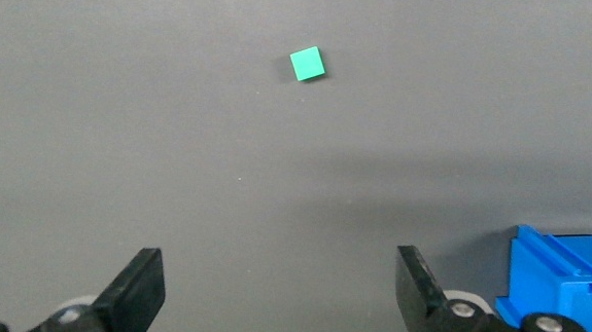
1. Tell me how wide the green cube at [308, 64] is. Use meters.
0.039 meters
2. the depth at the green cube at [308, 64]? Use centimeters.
51.6 centimeters
